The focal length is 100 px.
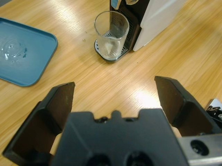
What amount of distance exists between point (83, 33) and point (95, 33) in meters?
0.037

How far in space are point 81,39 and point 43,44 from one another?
4.37 inches

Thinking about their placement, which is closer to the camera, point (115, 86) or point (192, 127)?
point (192, 127)

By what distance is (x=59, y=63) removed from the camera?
29.6cm

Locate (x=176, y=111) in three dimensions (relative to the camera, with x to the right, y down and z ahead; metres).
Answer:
(0.051, 0.018, 0.083)

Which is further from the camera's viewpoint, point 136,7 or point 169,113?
point 136,7

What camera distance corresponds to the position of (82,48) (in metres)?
0.314

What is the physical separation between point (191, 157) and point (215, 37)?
1.780ft

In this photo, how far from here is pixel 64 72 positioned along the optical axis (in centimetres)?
29.2

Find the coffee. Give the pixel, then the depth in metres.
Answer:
(110, 51), 0.253 metres

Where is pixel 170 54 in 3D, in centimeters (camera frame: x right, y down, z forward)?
(18.9, -11.7, 34.1)

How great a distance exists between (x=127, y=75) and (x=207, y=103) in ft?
0.866

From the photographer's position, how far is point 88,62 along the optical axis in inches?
12.06

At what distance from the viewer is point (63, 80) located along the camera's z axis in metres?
0.287

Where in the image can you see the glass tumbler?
[111,34]

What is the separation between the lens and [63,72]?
11.47 inches

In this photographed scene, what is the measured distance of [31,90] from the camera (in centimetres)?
27.2

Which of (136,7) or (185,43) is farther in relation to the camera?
(185,43)

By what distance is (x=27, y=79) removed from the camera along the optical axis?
27.5cm
